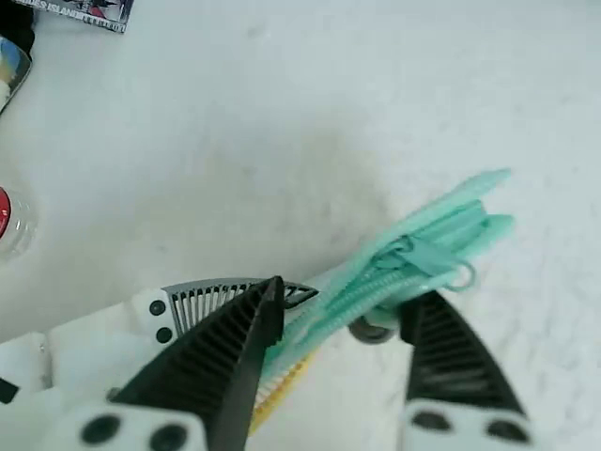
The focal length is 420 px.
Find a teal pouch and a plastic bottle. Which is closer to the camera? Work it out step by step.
Teal pouch: at (416, 258), depth ≈ 12.3 cm
Plastic bottle: at (17, 225), depth ≈ 35.4 cm
Compare the depths: 12.3 < 35.4
Closer to the camera: teal pouch
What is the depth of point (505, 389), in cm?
8.4
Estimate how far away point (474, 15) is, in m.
0.347
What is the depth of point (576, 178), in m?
0.311
